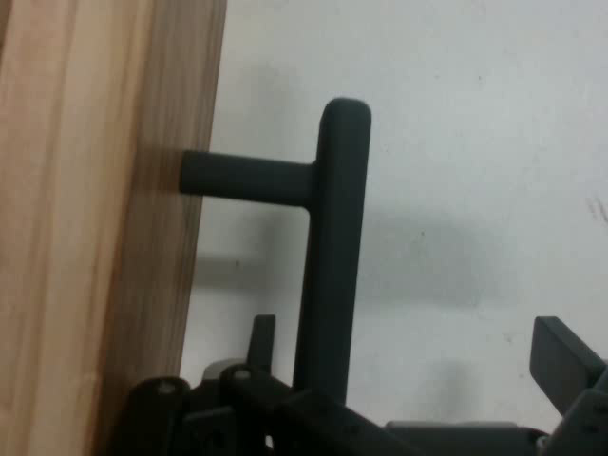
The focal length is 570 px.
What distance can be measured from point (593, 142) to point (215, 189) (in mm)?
182

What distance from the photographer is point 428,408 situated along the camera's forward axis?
0.238m

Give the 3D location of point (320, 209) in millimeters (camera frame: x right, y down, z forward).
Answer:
(4, -5, 157)

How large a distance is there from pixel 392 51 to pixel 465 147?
53mm

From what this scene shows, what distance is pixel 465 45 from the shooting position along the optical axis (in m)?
0.258

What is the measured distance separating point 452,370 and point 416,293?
1.37 inches

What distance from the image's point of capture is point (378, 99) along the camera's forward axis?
253 mm

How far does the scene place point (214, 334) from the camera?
0.237 meters

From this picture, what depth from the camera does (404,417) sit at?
0.778 feet

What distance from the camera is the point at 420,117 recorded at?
253 mm

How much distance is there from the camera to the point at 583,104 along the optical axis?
0.257m

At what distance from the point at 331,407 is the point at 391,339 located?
13.7 centimetres

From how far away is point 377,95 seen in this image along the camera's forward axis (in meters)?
0.253

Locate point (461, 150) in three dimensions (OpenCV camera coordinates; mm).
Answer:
(68, -34, 252)

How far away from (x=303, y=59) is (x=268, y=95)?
2.3 cm

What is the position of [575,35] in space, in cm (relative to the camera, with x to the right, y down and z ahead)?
(12.2, -8.7, 26.1)

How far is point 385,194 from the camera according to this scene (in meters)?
0.248
